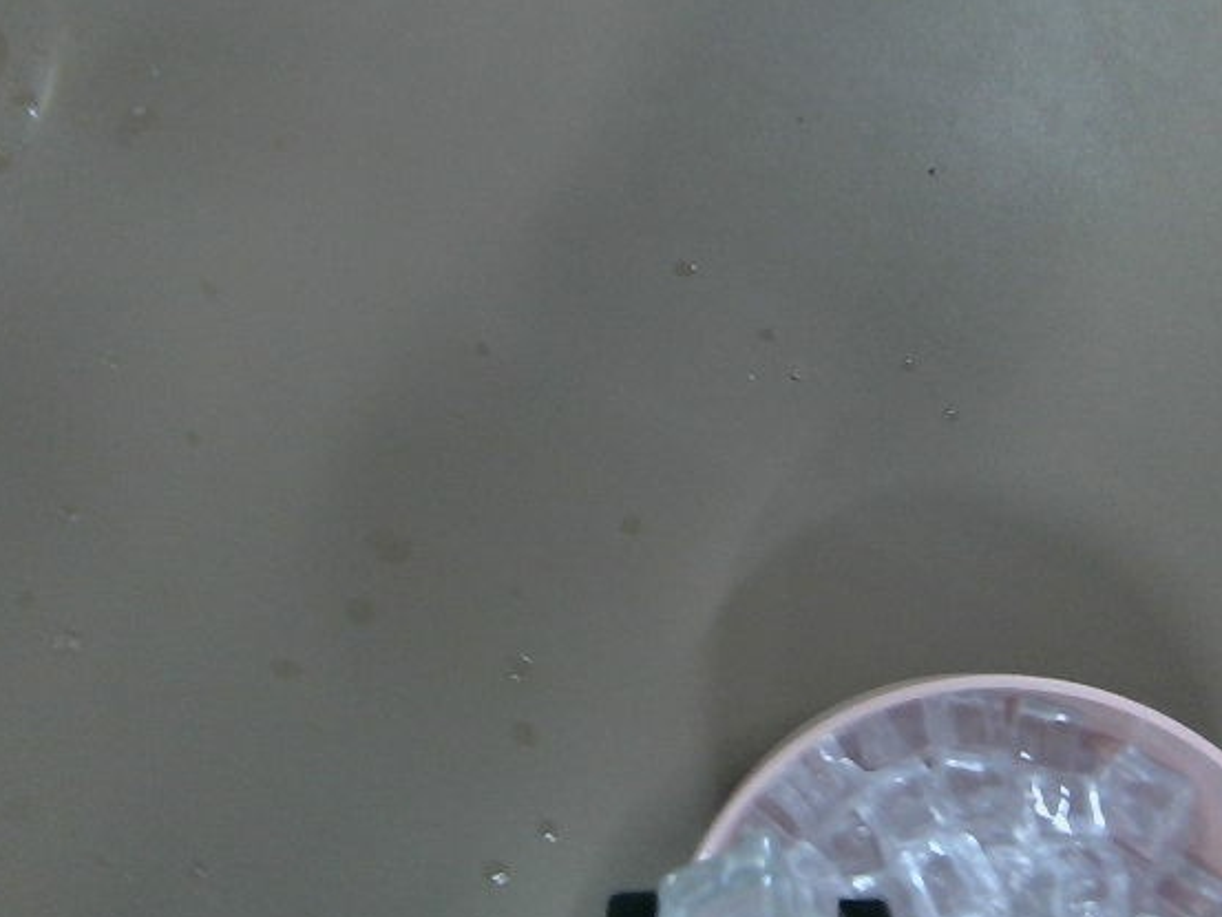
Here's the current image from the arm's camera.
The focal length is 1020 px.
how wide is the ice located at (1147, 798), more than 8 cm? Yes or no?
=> no
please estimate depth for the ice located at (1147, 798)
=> 31.8 cm
